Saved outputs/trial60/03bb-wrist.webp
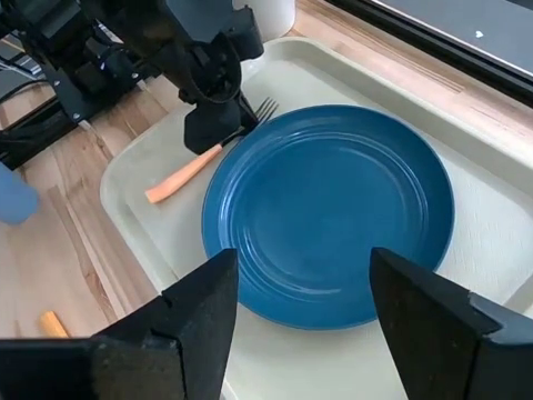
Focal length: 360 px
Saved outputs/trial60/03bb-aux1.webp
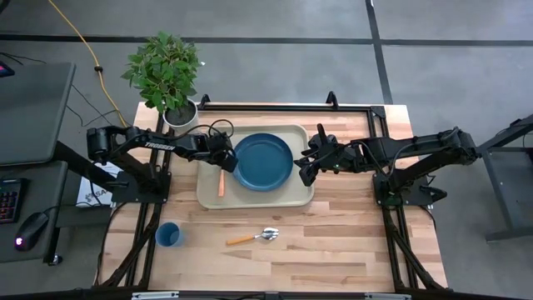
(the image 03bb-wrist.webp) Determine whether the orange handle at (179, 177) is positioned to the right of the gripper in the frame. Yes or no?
no

